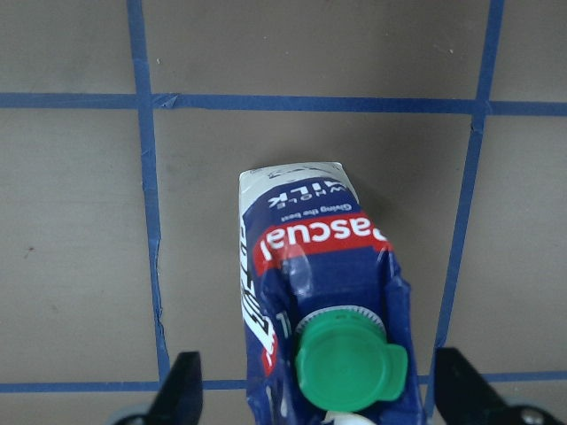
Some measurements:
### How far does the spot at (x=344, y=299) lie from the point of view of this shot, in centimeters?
The spot at (x=344, y=299) sits about 13.5 cm away.

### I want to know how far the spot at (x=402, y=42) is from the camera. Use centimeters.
It's roughly 27.9 cm from the lens.

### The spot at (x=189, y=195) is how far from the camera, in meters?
About 0.305 m from the camera.

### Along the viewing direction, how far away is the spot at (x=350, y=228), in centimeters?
Maybe 14.4 cm.

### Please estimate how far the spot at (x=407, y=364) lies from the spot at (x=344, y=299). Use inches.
Around 1.1 in.

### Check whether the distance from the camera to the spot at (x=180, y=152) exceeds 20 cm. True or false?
true

